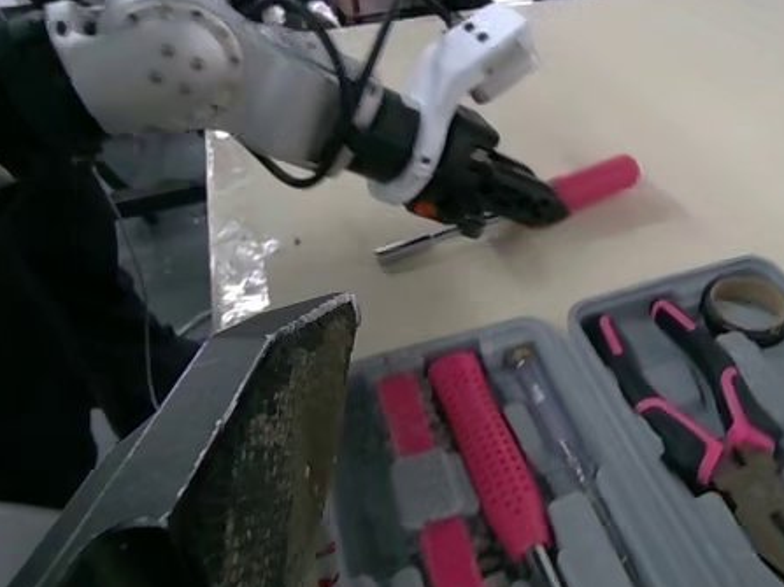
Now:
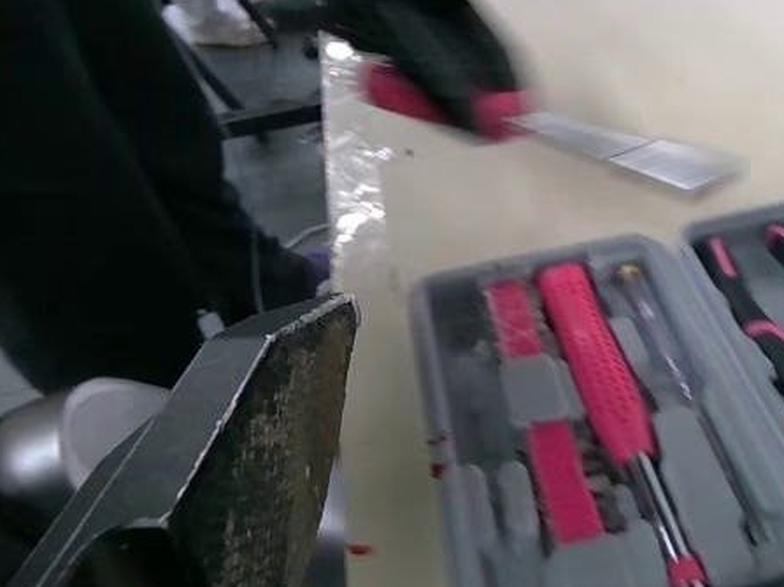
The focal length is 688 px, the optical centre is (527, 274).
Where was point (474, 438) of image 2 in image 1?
[366, 546]
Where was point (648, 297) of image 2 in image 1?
[539, 380]
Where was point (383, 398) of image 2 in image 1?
hidden
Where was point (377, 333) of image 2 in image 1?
hidden
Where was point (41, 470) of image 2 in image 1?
out of view
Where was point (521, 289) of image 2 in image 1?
[412, 383]
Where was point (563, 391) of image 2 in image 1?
[457, 486]
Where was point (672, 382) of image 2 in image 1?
[566, 467]
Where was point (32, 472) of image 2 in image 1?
out of view
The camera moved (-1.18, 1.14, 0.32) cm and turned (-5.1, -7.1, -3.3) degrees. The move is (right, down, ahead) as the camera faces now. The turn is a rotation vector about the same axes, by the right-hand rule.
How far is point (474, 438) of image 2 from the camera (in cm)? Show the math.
Match in image 1: (366, 546)
Lens distortion: small
Without the rotation = (366, 546) rotated by (5.1, 7.1, 3.3) degrees = (444, 466)
Disparity in x = 444 - 474 = -30 px
Pixels from centre = 444 - 527 = -83 px
Depth = (focal length * move right - pixels from centre * move ahead) / disparity = (688 * (-1.18) - (-83) * 0.32) / (-30) = (-811.84 - (-26.56)) / (-30) = -785.28 / (-30) = 26.2 cm
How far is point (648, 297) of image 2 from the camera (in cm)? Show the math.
Match in image 1: (539, 380)
Lens distortion: small
Without the rotation = (539, 380) rotated by (5.1, 7.1, 3.3) degrees = (620, 322)
Disparity in x = 620 - 648 = -28 px
Pixels from centre = 620 - 527 = 93 px
Depth = (focal length * move right - pixels from centre * move ahead) / disparity = (688 * (-1.18) - 93 * 0.32) / (-28) = (-811.84 - 29.76) / (-28) = -841.6 / (-28) = 30.1 cm
